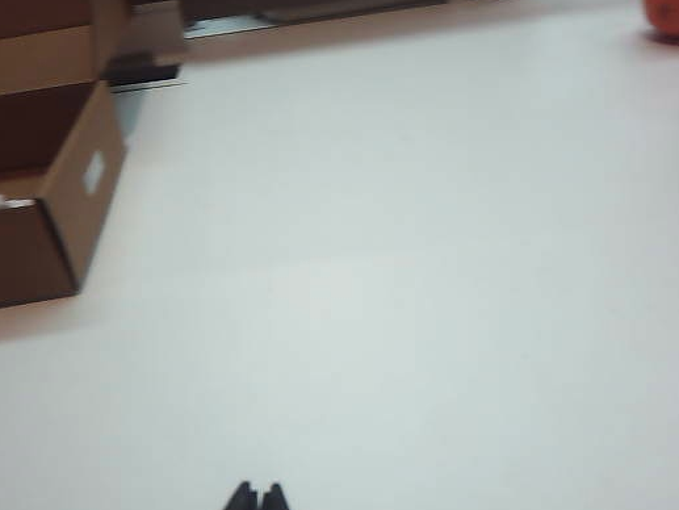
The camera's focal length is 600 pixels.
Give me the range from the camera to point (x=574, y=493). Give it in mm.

about 215mm

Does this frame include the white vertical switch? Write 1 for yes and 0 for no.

0

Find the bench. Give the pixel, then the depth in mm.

(x=415, y=292), 312mm

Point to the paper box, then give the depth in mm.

(x=62, y=224), 323mm

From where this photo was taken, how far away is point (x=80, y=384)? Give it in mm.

about 281mm

